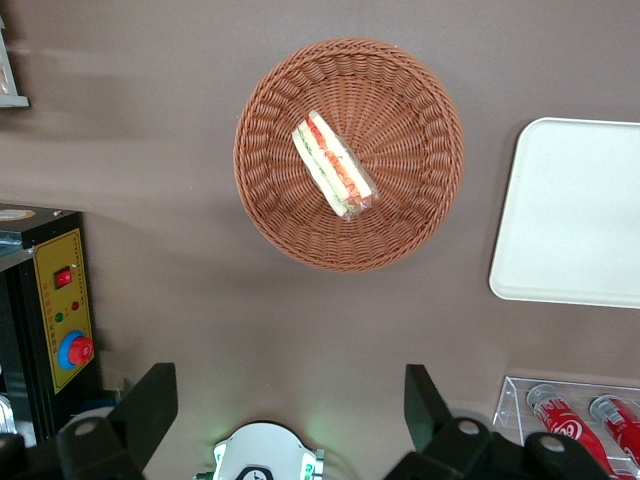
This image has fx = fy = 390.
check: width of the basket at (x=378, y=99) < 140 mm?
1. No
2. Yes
1
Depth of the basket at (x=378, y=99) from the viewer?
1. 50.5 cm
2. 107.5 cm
1
